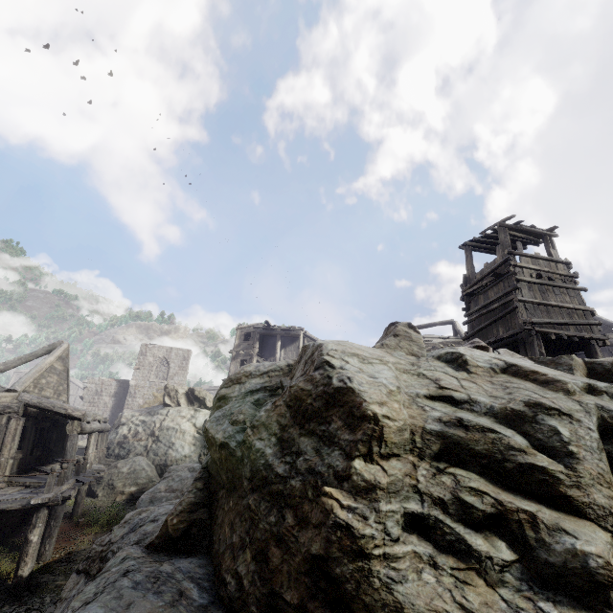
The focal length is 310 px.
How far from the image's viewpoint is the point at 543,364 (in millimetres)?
5531

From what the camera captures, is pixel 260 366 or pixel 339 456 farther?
pixel 260 366

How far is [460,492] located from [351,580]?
1.30 meters

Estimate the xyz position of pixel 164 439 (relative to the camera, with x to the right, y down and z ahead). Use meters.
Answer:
(-10.33, 9.63, 22.25)

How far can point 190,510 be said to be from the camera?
196 inches

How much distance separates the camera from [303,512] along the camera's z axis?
3131 millimetres

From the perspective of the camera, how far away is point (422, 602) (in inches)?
96.4

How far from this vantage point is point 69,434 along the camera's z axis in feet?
41.2

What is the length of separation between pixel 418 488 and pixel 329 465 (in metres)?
0.90

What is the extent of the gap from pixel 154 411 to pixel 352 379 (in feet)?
85.0

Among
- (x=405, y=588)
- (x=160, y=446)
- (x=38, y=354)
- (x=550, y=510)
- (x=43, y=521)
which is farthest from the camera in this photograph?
(x=160, y=446)

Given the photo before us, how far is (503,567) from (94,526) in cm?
1782

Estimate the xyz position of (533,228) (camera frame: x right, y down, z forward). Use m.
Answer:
(11.01, -3.79, 14.89)

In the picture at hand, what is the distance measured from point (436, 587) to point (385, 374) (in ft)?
6.67

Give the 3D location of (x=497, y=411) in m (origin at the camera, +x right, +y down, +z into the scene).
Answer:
(2.27, 1.24, 3.64)

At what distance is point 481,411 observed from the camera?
3674 mm

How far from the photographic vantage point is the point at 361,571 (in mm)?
2559

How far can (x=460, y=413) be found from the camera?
11.7 ft

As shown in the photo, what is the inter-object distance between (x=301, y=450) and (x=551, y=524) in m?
2.44

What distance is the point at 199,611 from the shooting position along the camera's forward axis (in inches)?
142

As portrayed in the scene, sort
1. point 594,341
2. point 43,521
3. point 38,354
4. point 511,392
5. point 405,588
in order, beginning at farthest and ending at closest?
point 38,354 → point 594,341 → point 43,521 → point 511,392 → point 405,588

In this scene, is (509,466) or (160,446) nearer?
(509,466)

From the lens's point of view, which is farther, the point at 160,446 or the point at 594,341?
the point at 160,446
